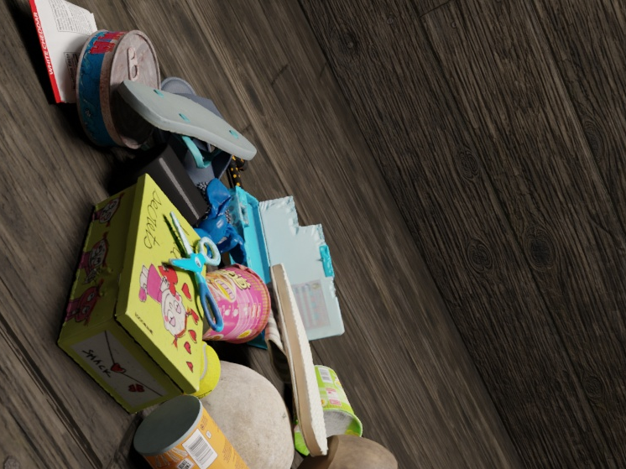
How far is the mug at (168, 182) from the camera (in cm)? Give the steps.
Edges: (113, 170), (207, 212)
True span parallel to the image plane ≈ 12.1 cm
Span in pixels = √((207 − 113)² + (212 − 170)²) = 103 px
Focal length ≈ 770 px
Distance = focal length × true span / span in pixels = 770 × 12.1 / 103 = 90.5 cm
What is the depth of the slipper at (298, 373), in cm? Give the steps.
Edges: (279, 264), (318, 456)
True span parallel to the image plane ≈ 24.3 cm
Span in pixels = √((318 − 279)² + (456 − 264)²) = 196 px
Distance = focal length × true span / span in pixels = 770 × 24.3 / 196 = 95.5 cm
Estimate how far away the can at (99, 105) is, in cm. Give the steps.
Edges: (118, 31), (118, 146)
True span parallel to the image plane ≈ 13.2 cm
Span in pixels = 146 − 31 = 115 px
Distance = focal length × true span / span in pixels = 770 × 13.2 / 115 = 88.4 cm
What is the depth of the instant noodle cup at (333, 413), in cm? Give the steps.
Edges: (324, 365), (302, 455)
True span parallel to the image plane ≈ 13.2 cm
Span in pixels = √((324 − 302)² + (455 − 365)²) = 93 px
Distance = focal length × true span / span in pixels = 770 × 13.2 / 93 = 109.3 cm
